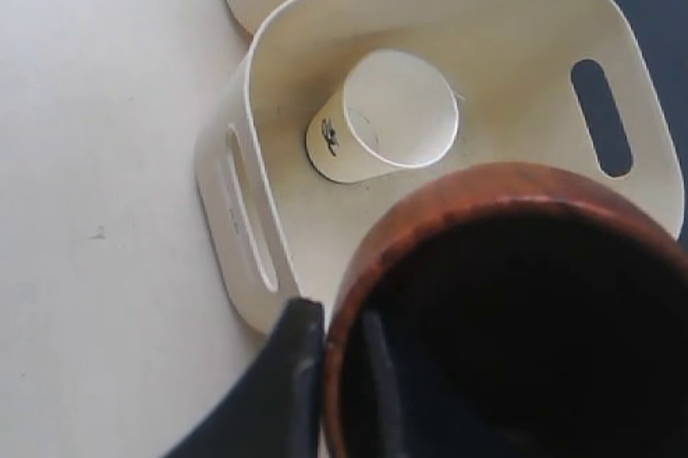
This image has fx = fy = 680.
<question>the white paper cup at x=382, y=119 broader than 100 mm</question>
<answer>No</answer>
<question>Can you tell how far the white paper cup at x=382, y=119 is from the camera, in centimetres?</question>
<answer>Around 46 cm</answer>
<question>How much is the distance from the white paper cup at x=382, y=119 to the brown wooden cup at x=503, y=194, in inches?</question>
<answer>Around 14 in</answer>
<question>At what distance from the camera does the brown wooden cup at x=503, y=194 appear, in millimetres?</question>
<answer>Around 105 mm</answer>
